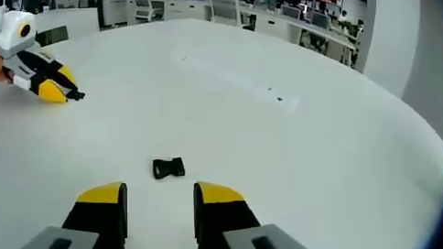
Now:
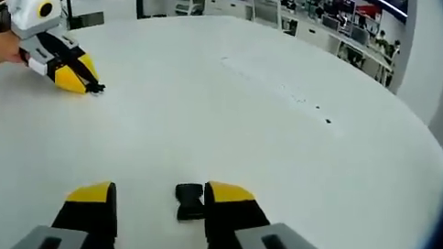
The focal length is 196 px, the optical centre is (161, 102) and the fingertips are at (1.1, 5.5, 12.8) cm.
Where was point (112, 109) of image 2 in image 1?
[91, 115]
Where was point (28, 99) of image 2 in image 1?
[14, 113]
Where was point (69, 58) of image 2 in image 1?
[49, 71]
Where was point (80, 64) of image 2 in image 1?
[61, 76]
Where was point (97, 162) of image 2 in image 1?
[84, 166]
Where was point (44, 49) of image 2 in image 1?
[25, 66]
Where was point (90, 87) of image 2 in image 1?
[71, 96]
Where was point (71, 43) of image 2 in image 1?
[49, 58]
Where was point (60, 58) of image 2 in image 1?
[42, 72]
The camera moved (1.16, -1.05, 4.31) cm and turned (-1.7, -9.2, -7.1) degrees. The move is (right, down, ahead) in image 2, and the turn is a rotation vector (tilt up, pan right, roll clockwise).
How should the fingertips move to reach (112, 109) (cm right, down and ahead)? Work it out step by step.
In image 1: (91, 115)
Lens distortion: too large to triangulate
Depth by eye ≈ 22.6 cm
Right of the camera ≈ -5.9 cm
Down from the camera ≈ 0.8 cm
From the fingertips = (right, down, depth) - fingertips = (-5.9, 0.8, 22.6) - (1.1, 5.5, 12.8) = (-7.0, -4.7, 9.8) cm
Between the fingers? no
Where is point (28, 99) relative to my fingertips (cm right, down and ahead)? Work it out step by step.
In image 1: (14, 113)
Lens distortion: too large to triangulate
Depth by eye ≈ 24.3 cm
Right of the camera ≈ -19.9 cm
Down from the camera ≈ -0.4 cm
From the fingertips = (right, down, depth) - fingertips = (-19.9, -0.4, 24.3) - (1.1, 5.5, 12.8) = (-21.0, -5.9, 11.5) cm
Between the fingers? no
